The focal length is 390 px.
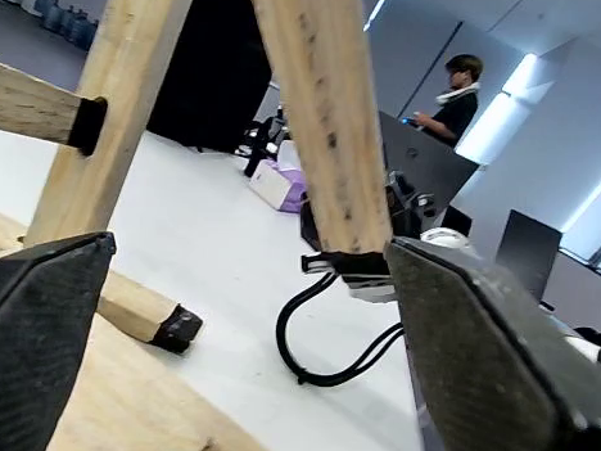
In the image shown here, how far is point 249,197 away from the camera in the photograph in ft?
2.383

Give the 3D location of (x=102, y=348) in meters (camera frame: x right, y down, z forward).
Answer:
(-0.101, 0.063, 0.188)

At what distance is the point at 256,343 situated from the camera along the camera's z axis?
32.3 centimetres

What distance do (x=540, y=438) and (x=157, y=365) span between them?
18.1 cm

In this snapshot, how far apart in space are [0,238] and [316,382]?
0.253 meters

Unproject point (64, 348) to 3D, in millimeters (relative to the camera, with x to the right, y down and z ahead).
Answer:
(-48, 25, 74)

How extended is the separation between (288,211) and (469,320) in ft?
2.283

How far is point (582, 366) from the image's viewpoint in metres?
0.069

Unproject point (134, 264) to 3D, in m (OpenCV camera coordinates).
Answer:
(-0.146, 0.034, 0.327)

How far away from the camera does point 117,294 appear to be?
9.66 inches

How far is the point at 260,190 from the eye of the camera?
2.487 feet

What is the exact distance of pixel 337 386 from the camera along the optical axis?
33.4 cm

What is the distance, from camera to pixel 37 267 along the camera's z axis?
0.214ft

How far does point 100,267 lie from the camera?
85 millimetres

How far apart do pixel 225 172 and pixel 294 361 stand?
0.530 meters

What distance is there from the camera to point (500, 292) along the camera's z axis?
7.2 cm
